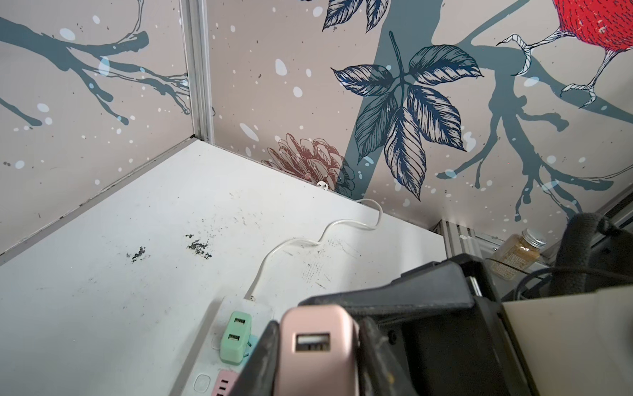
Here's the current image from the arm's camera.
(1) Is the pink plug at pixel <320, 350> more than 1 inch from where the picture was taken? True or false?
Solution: True
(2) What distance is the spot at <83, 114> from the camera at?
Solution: 17.1 inches
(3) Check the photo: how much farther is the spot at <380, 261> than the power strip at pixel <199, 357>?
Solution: 8.2 inches
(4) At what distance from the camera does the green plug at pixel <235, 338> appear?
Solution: 11.2 inches
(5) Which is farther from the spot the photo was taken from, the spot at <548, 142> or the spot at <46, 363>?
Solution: The spot at <548, 142>
